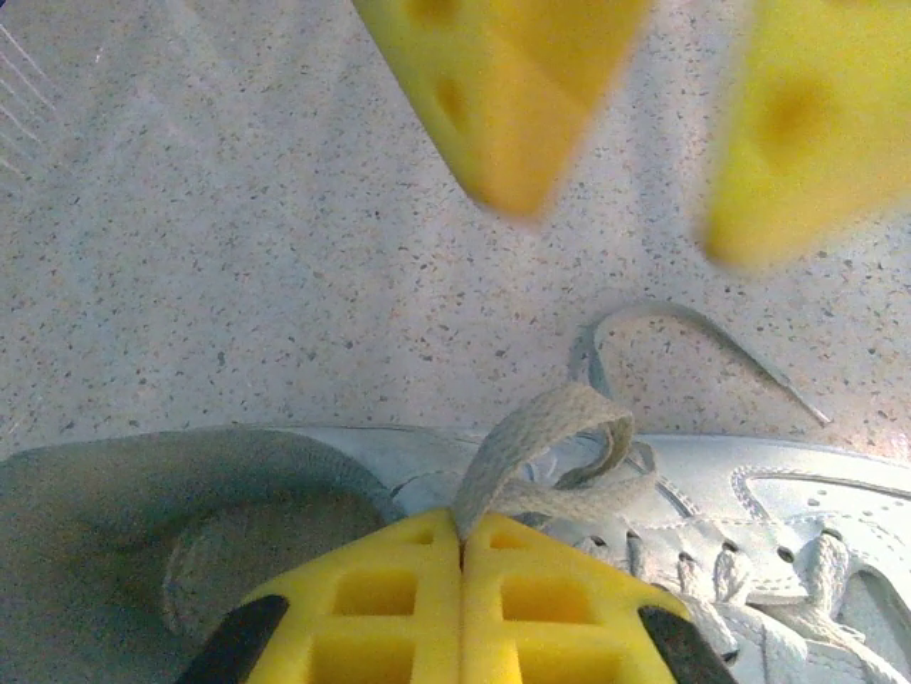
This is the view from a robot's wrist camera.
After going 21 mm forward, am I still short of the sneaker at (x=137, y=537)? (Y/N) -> Y.
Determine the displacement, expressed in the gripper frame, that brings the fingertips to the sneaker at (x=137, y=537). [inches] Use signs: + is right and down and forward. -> [-3.4, 1.6, 1.4]
